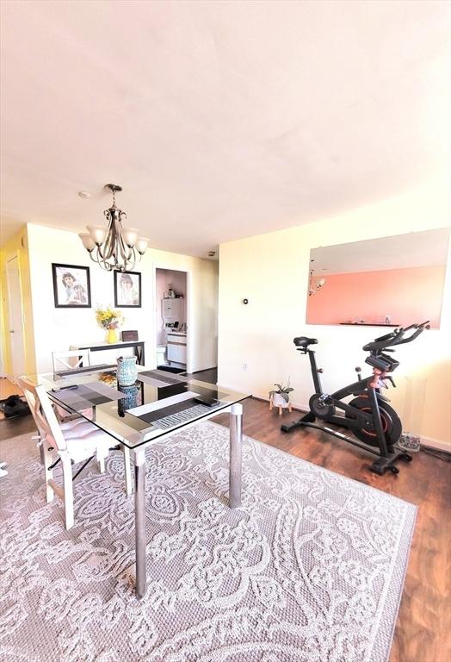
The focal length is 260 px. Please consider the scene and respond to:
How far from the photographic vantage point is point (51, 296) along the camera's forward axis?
3564 mm

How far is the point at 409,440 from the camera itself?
8.42 feet

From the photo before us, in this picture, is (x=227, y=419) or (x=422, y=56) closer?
(x=422, y=56)

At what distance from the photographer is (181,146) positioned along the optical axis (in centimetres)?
173

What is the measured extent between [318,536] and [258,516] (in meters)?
0.36

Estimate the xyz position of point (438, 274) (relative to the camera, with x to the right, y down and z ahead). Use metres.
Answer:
(2.00, -0.53, 2.43)

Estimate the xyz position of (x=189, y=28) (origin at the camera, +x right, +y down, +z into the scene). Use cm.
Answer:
(-14, -118, 101)

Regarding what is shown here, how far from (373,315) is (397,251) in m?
0.68

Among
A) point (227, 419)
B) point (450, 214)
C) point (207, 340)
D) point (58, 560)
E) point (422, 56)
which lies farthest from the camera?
point (207, 340)

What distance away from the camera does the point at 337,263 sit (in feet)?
9.93

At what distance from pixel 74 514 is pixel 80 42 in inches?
96.9

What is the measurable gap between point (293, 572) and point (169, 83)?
2.51 meters

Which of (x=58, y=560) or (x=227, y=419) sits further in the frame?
(x=227, y=419)

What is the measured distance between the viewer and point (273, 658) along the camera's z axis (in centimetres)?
99

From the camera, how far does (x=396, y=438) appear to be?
7.55 feet

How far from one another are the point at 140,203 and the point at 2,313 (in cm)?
436

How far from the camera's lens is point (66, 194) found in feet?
8.00

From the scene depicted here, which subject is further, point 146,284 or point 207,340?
point 207,340

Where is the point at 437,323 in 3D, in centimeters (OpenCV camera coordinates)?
(202, -7, 247)

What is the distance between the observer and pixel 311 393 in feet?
11.0

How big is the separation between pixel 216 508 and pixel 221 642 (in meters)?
0.69

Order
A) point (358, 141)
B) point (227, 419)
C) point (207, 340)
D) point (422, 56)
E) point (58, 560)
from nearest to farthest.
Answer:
point (422, 56) → point (58, 560) → point (358, 141) → point (227, 419) → point (207, 340)

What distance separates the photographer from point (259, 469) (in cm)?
217
